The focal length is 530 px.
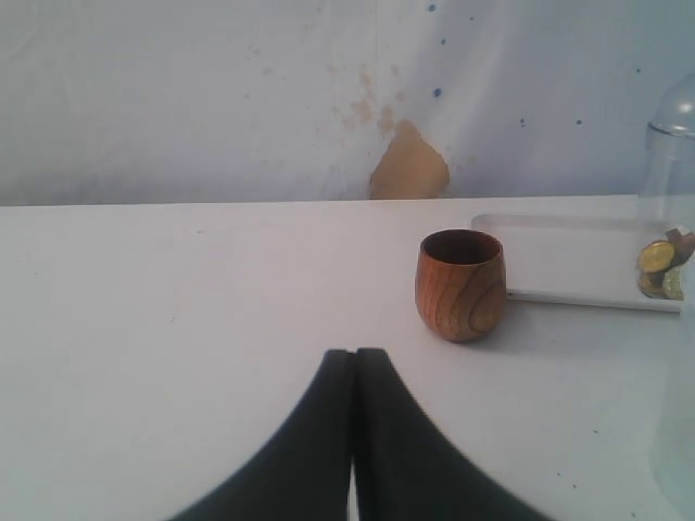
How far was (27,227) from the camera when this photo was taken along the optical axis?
0.667 metres

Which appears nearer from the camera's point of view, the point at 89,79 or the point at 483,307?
the point at 483,307

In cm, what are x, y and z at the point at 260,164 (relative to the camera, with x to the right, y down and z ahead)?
(-11.5, -9.7, 71.7)

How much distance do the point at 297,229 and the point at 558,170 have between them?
1.151 feet

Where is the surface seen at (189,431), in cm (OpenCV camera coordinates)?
(-10.9, 13.6, 37.5)

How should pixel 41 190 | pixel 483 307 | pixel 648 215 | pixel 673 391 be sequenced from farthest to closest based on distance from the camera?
pixel 41 190 → pixel 648 215 → pixel 483 307 → pixel 673 391

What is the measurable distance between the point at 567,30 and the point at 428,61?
152mm

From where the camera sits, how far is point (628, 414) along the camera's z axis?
1.210 ft

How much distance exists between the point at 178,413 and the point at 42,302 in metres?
0.224

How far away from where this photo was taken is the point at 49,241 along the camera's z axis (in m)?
0.629

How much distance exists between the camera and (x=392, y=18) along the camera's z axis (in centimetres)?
59.7

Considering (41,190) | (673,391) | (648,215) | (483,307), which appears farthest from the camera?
(41,190)

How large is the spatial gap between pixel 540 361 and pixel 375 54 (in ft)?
1.276

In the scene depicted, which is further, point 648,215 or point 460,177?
point 460,177

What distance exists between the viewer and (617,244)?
1.836 feet

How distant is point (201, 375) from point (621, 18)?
0.560m

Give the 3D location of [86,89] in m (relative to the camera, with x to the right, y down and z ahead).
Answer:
(-0.322, -0.183, 0.671)

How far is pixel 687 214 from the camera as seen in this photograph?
49.9cm

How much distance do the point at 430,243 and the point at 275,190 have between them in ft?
1.164

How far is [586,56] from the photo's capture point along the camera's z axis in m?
0.610

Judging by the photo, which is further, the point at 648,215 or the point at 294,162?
the point at 294,162

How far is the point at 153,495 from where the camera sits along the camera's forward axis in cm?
33.5

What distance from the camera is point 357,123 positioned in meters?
0.674
